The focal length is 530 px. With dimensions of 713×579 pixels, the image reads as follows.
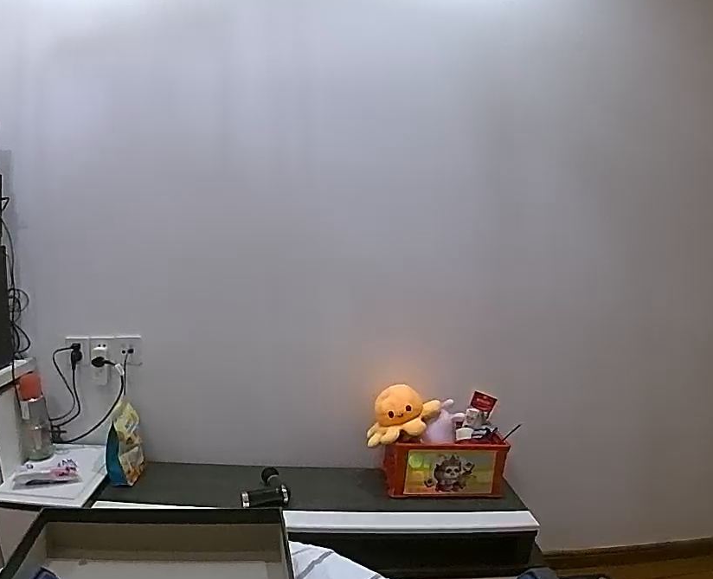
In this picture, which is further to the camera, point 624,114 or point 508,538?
point 624,114

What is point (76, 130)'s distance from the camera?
4.685ft

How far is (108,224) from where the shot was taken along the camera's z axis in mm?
1453

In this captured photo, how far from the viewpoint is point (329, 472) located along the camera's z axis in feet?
4.877

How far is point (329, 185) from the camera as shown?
1518 mm

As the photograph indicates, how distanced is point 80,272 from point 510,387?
4.442 ft

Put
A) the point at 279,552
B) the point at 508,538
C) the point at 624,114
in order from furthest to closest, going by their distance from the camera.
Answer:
the point at 624,114 > the point at 508,538 > the point at 279,552

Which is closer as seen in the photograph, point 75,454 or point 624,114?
point 75,454

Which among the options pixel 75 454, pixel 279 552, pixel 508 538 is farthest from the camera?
pixel 75 454

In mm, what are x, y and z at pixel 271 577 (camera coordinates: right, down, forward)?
(-84, 295, 488)

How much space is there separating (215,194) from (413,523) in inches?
40.97

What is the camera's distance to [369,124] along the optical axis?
152.2 centimetres

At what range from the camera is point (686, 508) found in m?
1.713

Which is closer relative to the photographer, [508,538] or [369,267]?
[508,538]

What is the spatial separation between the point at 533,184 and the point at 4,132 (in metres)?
1.645

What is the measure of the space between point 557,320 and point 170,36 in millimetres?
1465

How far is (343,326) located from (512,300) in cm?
52.1

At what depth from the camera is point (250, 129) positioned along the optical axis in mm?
1486

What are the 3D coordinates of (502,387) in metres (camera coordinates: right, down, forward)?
(0.456, 0.285, 1.600)

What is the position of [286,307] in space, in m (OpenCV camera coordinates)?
(-0.198, 0.051, 1.520)

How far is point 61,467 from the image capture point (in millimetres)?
1211

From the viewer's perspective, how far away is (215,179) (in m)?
1.482

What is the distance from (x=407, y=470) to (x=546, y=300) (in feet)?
2.261
